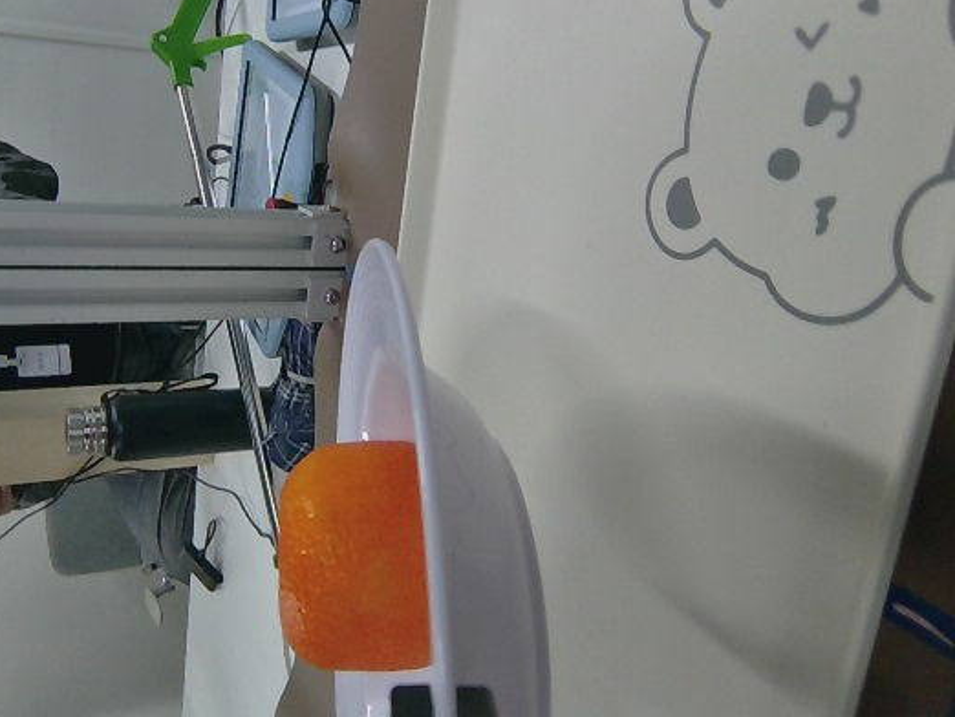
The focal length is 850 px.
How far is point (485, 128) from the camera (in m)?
0.377
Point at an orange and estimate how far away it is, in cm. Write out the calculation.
Location: (355, 615)
Edge pixels: (345, 443), (357, 669)
Apparent size = √((357 − 345)² + (669 − 443)²) = 226 px
Actual size ≈ 5.2 cm
Depth = focal length × actual size ÷ apparent size = 850 × 5.2 ÷ 226 = 19.6 cm
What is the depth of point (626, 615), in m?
0.295
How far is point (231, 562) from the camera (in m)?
1.150
